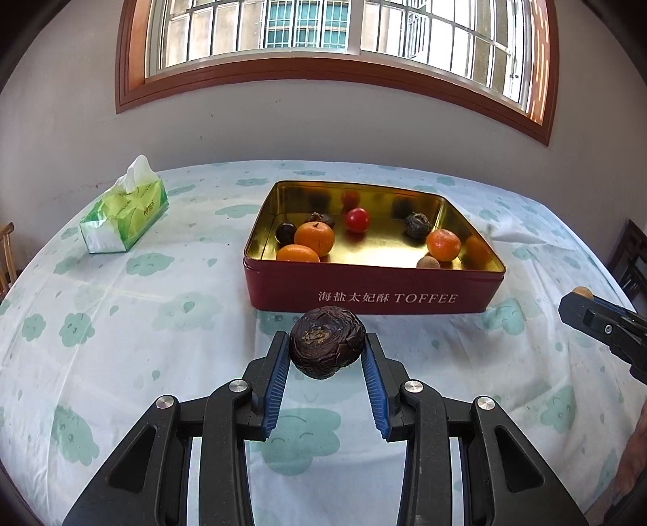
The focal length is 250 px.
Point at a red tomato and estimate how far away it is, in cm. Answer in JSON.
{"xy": [358, 219], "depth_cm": 29.1}
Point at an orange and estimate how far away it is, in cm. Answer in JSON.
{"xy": [318, 236], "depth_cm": 24.3}
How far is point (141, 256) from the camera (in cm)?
24.6
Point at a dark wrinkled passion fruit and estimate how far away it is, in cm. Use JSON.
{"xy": [326, 338], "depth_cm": 10.9}
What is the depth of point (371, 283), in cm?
18.4
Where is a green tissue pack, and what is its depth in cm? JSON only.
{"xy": [133, 203], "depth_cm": 25.6}
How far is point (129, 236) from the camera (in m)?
0.248
